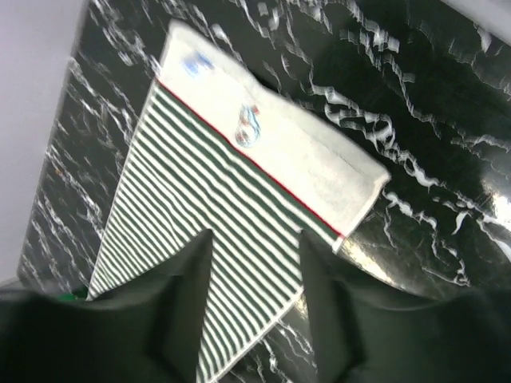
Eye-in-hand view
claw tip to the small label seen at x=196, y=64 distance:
33.4 cm
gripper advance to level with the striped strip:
23.1 cm
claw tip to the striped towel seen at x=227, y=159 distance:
27.3 cm
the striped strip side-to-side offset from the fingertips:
left: 10.3 cm
